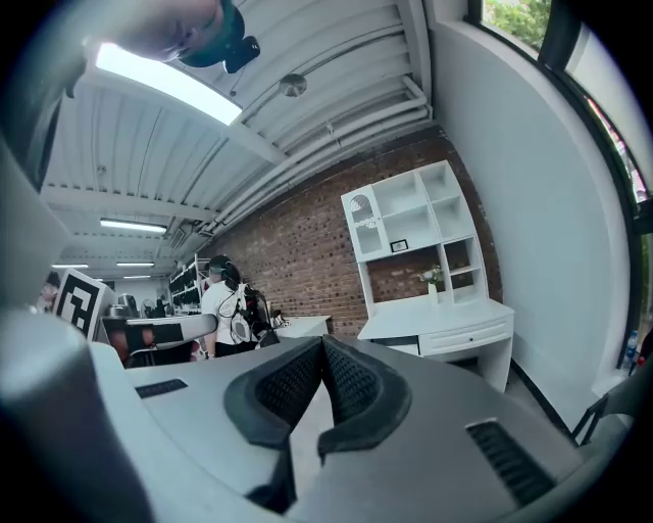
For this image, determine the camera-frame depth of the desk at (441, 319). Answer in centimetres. 83.8 centimetres
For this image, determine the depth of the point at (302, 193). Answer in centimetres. 197.5 centimetres
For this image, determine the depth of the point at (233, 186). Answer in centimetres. 213.4 centimetres
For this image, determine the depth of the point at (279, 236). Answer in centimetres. 214.3 centimetres
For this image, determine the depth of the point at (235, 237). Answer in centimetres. 268.0 centimetres
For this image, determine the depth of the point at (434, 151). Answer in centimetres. 123.4 centimetres
